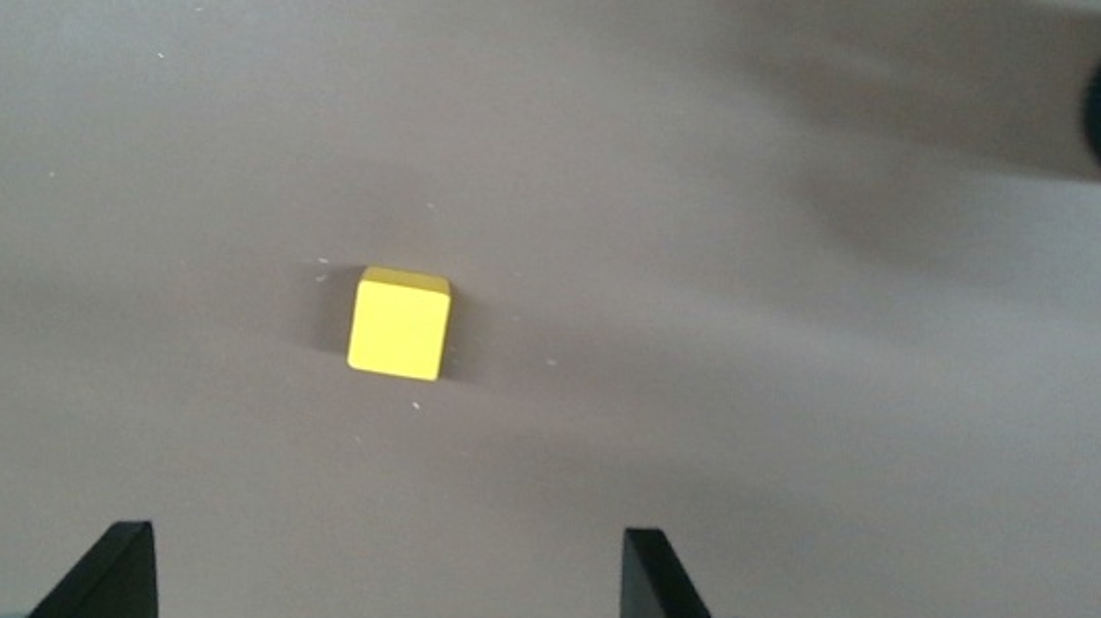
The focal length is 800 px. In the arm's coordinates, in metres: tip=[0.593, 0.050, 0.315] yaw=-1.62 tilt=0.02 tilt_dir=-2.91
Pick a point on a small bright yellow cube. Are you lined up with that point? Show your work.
Small bright yellow cube: pixel (399, 315)
Going straight down, the gripper lands at: (421, 303)
Gap right in the picture ~ -0.013 m
Gap up in the picture ~ -0.006 m
Picture right, in the arm's axes = (cos(yaw), sin(yaw)) = (cos(-1.62), sin(-1.62)) = (-0.049, -0.999)
Picture up, in the arm's axes = (-sin(yaw), cos(yaw)) = (0.999, -0.049)
Move = gap right * picture right + gap up * picture up = -0.013 * (-0.049, -0.999) + (-0.006) * (0.999, -0.049) = (-0.005, 0.013) m
Goal = tip + move = (0.593, 0.050) + (-0.005, 0.013) = (0.588, 0.063) m
Length of the move = sqrt((-0.005)**2 + 0.013**2) = 0.014 m
Lined up (within 0.02 m)? 0.014 < 0.02, so yes
